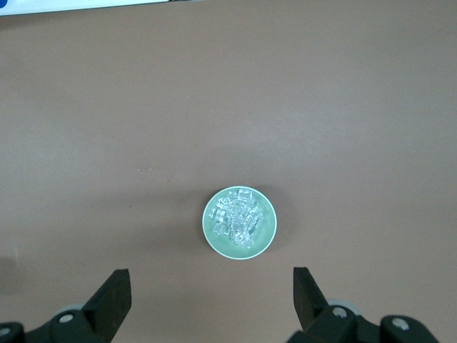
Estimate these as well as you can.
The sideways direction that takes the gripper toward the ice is right.
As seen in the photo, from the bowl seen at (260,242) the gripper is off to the left.
